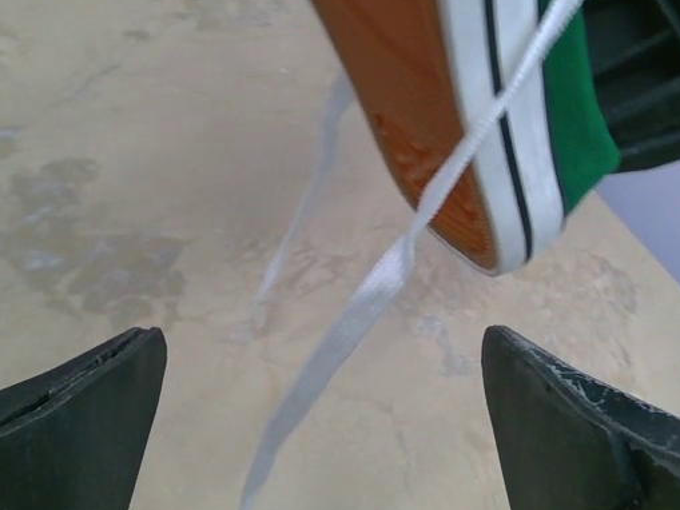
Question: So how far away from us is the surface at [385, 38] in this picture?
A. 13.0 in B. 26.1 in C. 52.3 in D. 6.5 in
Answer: D.

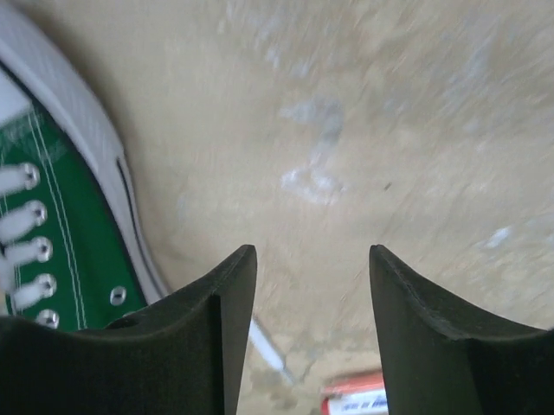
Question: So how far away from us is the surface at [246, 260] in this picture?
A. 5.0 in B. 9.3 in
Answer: A.

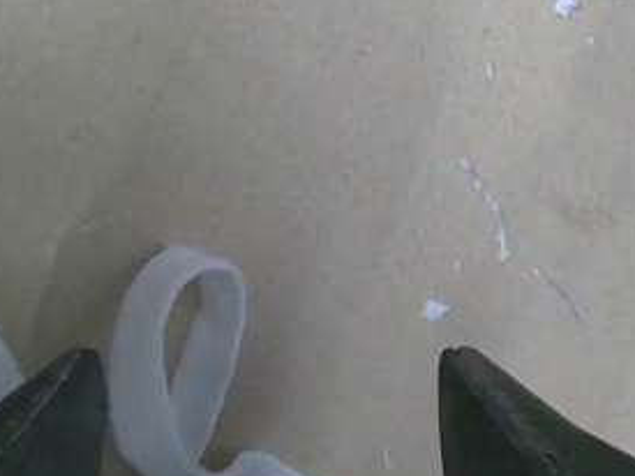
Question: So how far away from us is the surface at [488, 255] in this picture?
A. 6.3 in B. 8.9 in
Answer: B.

